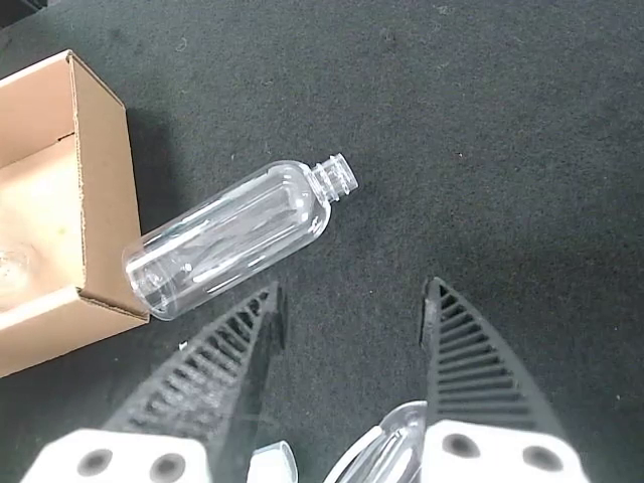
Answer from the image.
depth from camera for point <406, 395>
19 centimeters
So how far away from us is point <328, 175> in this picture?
21 centimeters
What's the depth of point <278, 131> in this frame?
26 centimeters
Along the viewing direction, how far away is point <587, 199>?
21 centimeters
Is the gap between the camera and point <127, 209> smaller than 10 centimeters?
Nope
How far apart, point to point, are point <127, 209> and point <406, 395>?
17 centimeters
